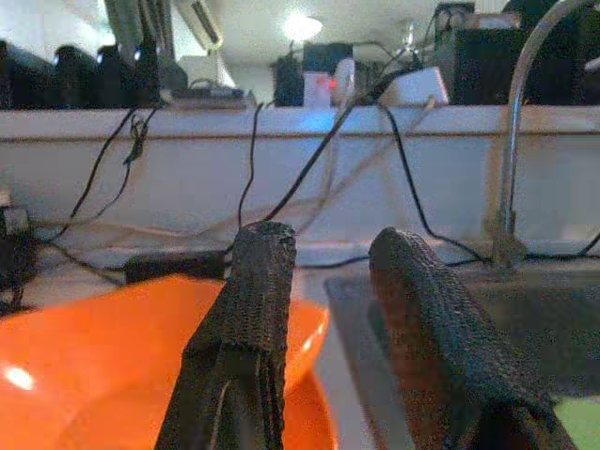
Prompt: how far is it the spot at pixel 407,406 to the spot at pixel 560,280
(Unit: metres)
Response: 0.565

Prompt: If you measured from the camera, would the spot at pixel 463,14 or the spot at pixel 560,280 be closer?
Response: spot at pixel 560,280

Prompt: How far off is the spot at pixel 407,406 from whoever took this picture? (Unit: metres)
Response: 0.075

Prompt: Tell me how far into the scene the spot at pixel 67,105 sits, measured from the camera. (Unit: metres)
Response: 0.598

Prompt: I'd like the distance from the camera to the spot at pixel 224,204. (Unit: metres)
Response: 0.567

